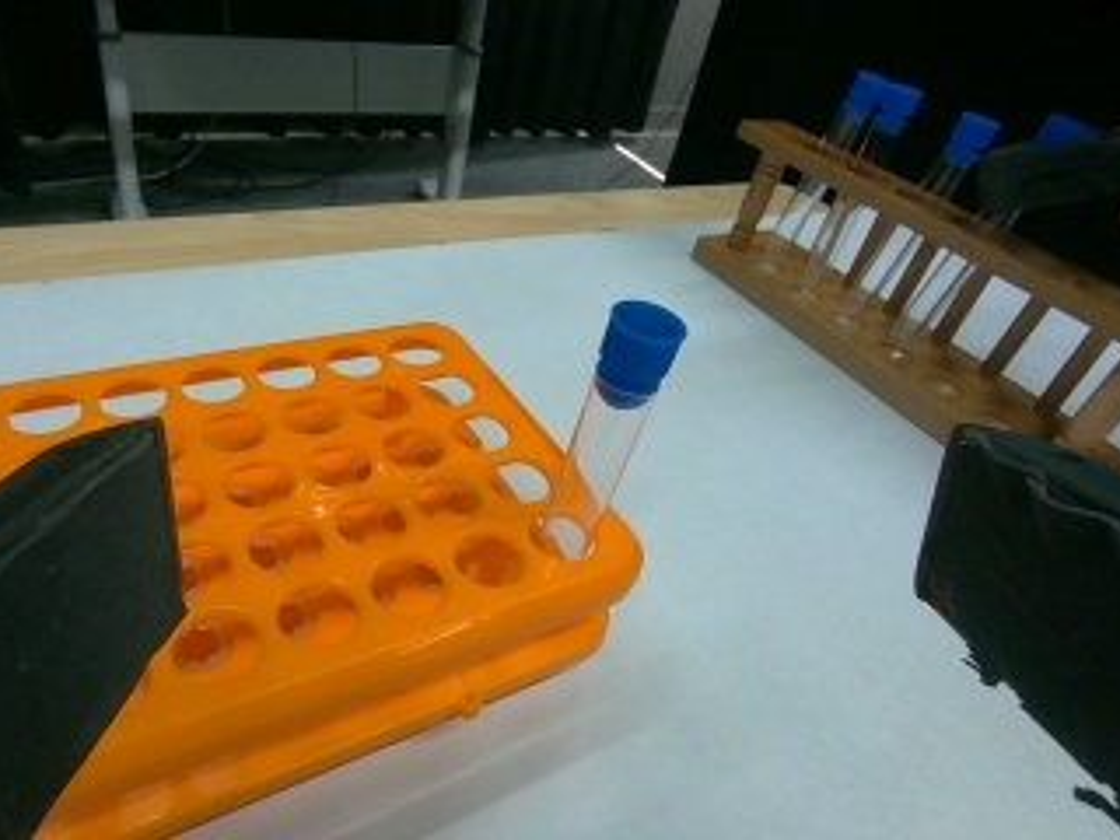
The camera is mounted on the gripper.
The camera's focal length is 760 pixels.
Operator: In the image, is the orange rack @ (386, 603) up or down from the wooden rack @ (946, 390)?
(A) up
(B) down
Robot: (B)
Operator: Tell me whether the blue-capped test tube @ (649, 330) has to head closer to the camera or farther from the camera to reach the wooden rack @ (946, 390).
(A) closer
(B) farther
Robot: (B)
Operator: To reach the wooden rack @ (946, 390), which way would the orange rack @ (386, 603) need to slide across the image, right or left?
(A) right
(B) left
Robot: (A)
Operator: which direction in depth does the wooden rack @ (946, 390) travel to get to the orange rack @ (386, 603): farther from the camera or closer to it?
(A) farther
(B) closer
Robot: (B)
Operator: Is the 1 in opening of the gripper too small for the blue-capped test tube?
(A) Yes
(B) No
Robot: (B)
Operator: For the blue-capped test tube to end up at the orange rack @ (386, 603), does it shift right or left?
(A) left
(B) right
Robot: (A)
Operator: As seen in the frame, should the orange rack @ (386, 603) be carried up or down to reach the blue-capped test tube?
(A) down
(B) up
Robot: (B)
